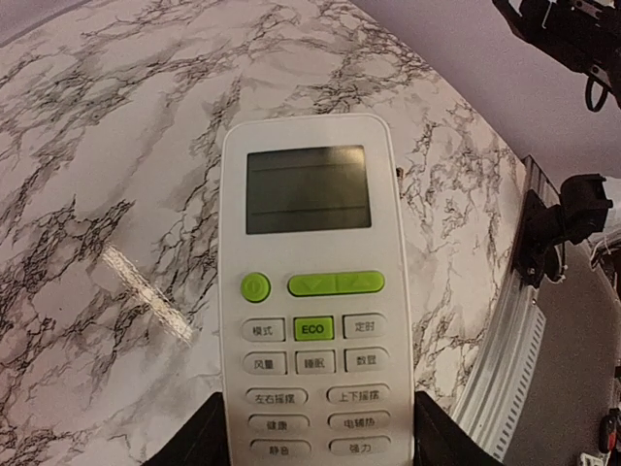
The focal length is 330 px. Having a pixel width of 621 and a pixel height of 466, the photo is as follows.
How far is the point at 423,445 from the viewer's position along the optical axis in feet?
0.25

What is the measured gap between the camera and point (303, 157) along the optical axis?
97mm

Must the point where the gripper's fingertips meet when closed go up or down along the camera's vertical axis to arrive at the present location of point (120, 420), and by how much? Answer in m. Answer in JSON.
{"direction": "down", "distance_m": 0.084}

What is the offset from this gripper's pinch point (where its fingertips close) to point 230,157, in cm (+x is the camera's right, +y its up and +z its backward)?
(-2.8, 7.9, -0.6)

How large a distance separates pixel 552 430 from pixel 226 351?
1.799 ft

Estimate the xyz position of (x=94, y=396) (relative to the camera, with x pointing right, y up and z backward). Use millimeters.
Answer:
(-169, -119, -190)

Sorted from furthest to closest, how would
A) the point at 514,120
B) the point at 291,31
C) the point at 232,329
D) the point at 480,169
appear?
the point at 514,120, the point at 480,169, the point at 291,31, the point at 232,329

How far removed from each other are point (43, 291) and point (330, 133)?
257 mm

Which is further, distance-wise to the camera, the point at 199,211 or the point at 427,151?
the point at 427,151

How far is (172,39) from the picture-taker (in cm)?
33.1

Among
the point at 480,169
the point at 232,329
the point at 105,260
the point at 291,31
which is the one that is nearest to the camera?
the point at 232,329

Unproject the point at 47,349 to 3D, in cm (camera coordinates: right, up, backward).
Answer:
(-21.0, -8.5, -18.6)

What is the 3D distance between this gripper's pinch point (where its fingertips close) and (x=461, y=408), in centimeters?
30.3

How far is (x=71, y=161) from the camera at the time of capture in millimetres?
240

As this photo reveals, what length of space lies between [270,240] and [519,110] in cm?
65.8

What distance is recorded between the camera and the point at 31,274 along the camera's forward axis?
0.20 metres

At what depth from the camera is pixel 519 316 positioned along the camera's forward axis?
1.311ft

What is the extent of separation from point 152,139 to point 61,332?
0.19 m

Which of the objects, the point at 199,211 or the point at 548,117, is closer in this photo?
the point at 199,211

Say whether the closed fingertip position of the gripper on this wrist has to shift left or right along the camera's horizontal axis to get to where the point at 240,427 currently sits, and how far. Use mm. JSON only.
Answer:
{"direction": "left", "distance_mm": 23}

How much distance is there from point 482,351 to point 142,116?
46.5 centimetres

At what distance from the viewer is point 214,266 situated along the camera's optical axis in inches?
10.47

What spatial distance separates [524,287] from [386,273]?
0.45 meters

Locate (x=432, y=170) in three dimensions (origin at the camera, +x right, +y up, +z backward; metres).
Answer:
(0.157, 0.094, -0.420)

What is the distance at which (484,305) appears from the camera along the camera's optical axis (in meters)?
0.38

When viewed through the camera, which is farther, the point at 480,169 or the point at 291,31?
the point at 480,169

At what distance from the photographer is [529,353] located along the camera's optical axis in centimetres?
38.4
